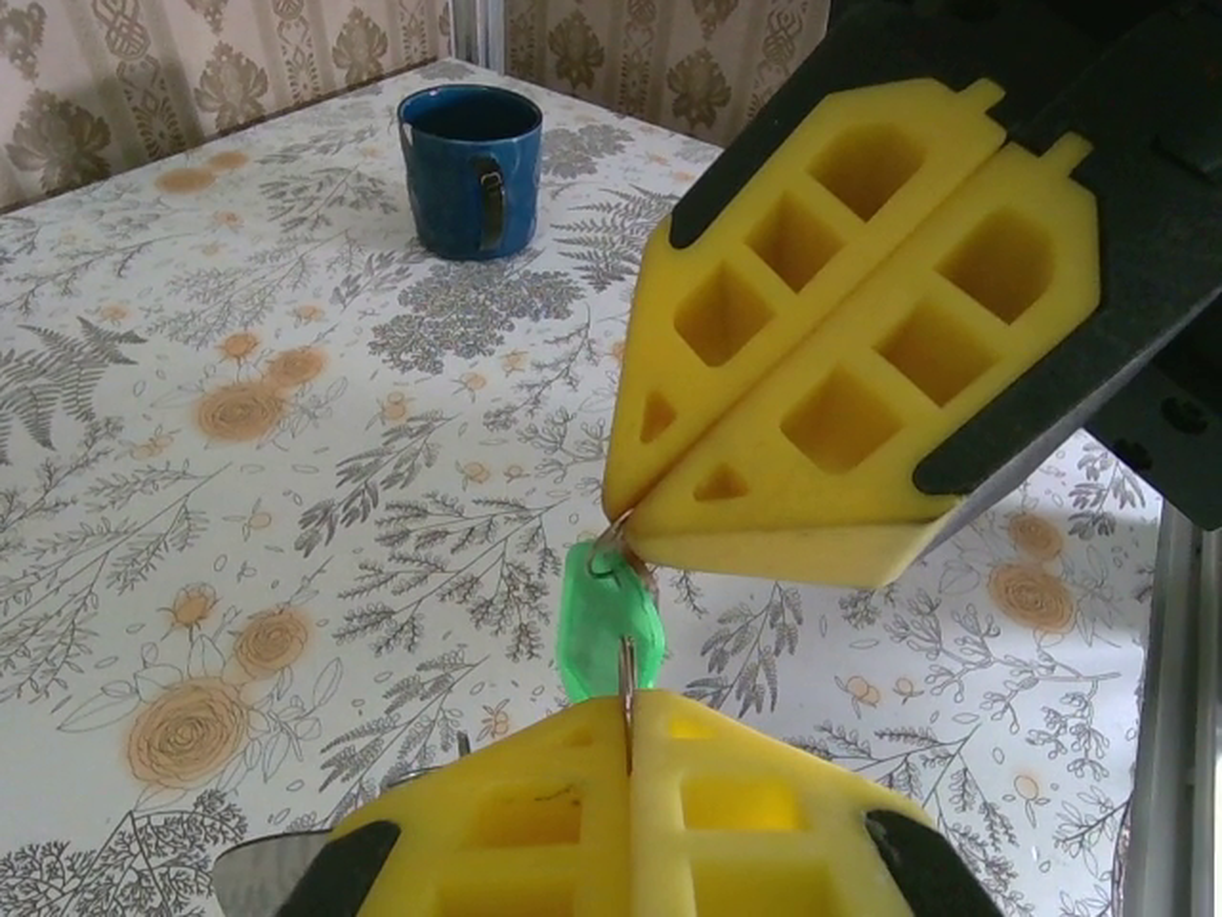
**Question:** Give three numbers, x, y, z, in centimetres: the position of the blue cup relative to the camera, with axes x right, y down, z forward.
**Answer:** (-9.3, -17.1, 44.3)

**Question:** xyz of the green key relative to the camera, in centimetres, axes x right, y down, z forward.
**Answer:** (-0.1, 2.0, 10.4)

